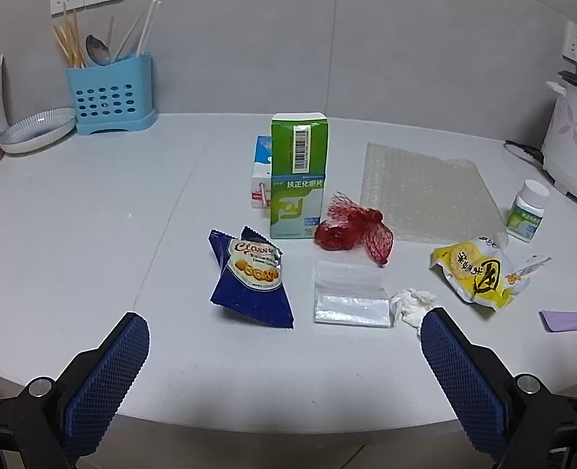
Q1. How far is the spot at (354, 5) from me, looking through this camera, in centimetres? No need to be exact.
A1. 48cm

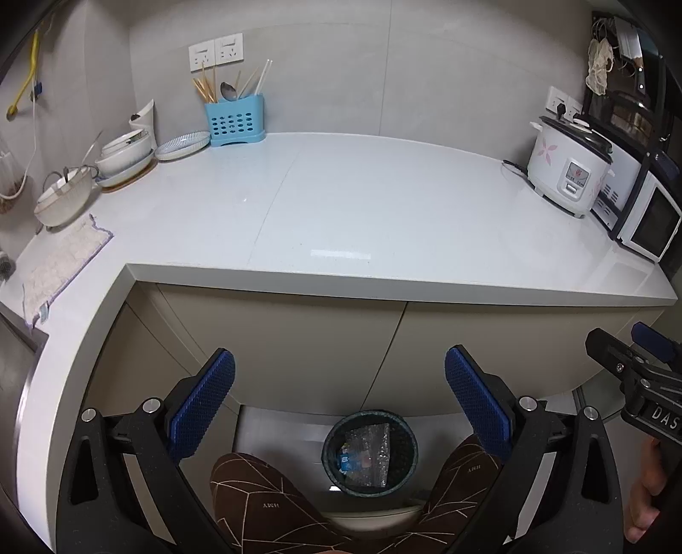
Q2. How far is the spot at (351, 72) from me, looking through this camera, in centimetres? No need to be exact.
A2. 52cm

